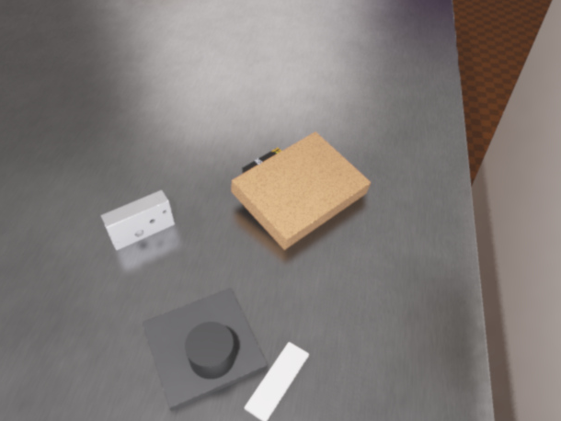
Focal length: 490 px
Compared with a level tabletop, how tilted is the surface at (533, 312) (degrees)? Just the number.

90

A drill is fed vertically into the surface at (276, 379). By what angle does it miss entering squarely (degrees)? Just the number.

0

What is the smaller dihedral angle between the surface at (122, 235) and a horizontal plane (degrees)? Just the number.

90

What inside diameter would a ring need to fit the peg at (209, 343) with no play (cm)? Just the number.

5

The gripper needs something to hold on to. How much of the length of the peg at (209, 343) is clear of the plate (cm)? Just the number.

3

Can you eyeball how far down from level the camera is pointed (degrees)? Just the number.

49

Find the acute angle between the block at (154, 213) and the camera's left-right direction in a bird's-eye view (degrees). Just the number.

32

